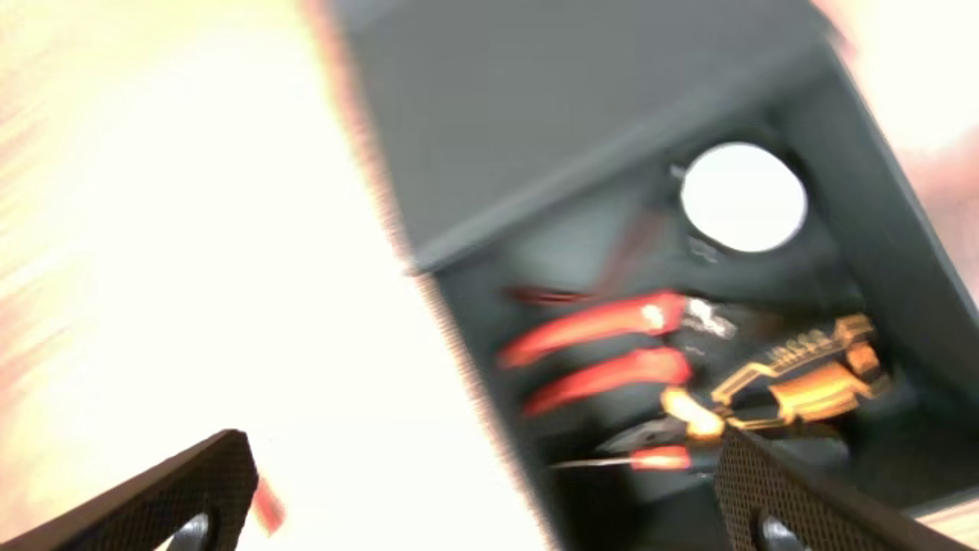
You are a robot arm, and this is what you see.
Input: What's the left-right separation from the fingertips to the red pliers near (x=653, y=314)? Measure in m. Use signs: + is left.
Output: -0.088
Input: Determine if the end effector, advanced 0.26 m along its pointing direction, would still be short of the red pliers near (x=653, y=314). (yes/no)
Output: No.
